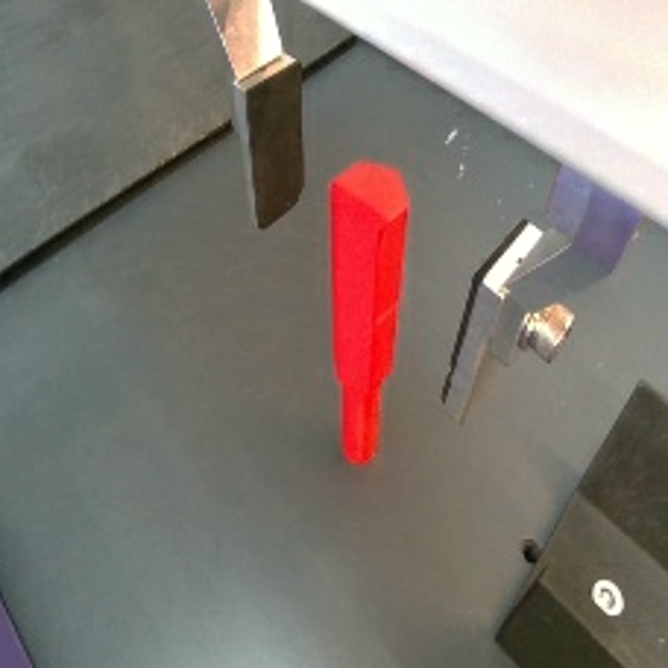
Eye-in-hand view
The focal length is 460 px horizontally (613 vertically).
the red stick width estimate - 19mm.
the red stick maximum length - 98mm.
lens-to-red stick distance - 121mm.
